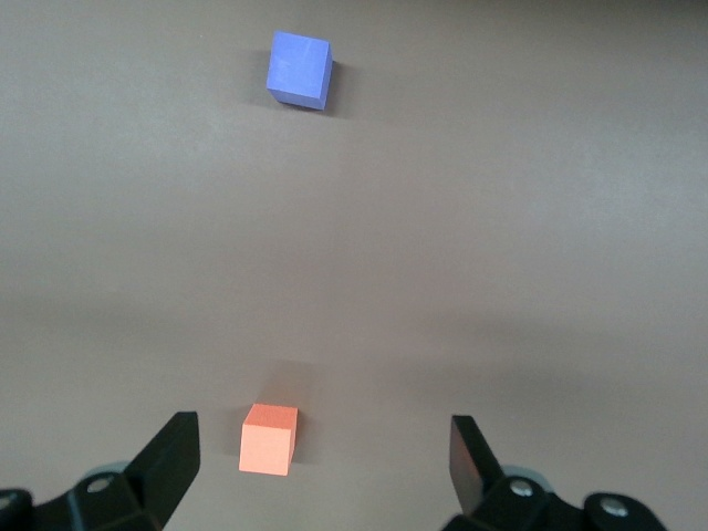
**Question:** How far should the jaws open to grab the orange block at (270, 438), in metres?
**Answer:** About 0.065 metres

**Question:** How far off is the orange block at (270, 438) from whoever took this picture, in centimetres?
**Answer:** About 52.6 centimetres

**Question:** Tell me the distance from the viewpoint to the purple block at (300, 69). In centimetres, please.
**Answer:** About 45.9 centimetres

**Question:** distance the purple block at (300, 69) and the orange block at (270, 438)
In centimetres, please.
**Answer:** About 43.3 centimetres

